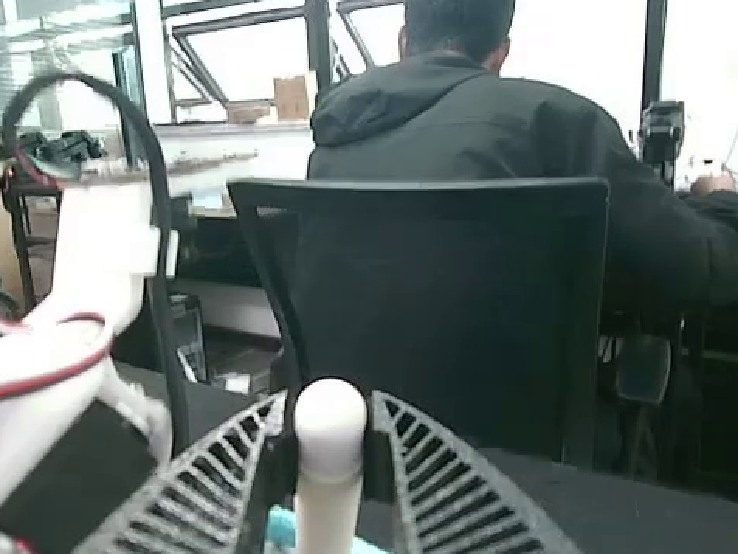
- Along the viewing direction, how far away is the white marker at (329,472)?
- Roughly 0.126m.
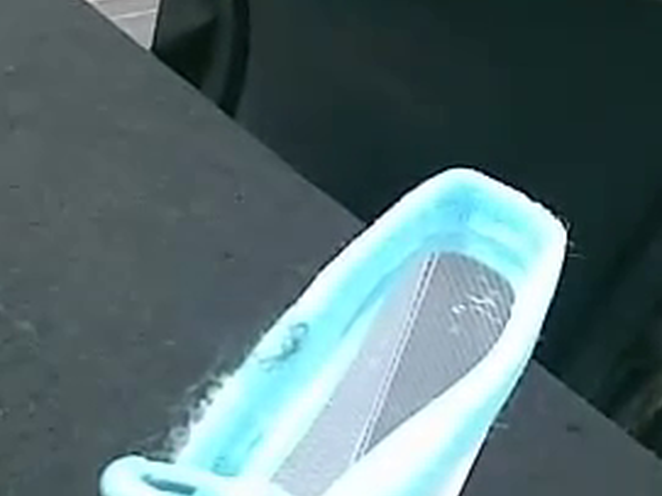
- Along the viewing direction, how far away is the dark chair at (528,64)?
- Roughly 0.661m.
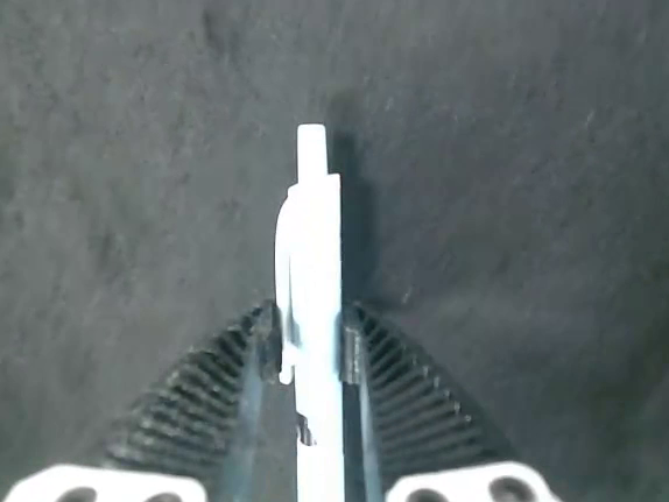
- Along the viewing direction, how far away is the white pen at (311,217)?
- Roughly 0.113m.
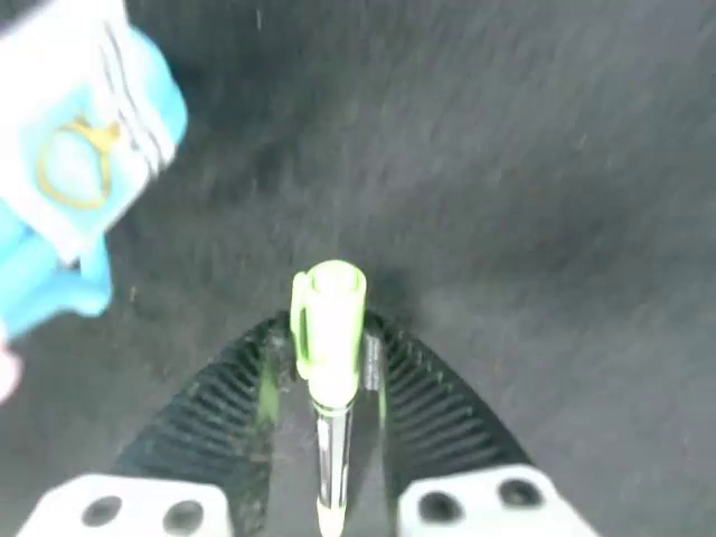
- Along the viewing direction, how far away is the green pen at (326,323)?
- Roughly 0.114m.
